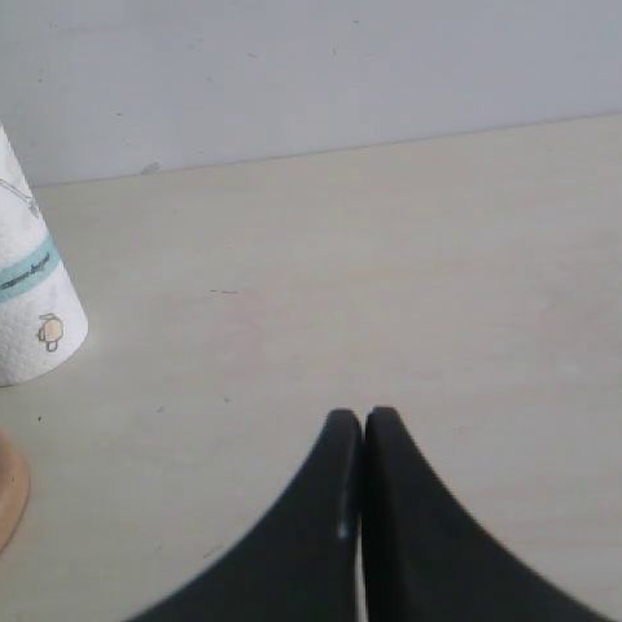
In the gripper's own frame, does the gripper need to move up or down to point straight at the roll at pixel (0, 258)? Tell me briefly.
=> Shift down.
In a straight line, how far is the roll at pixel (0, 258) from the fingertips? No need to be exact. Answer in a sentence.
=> From the end effector fingertips to the roll at pixel (0, 258) it is 0.34 meters.
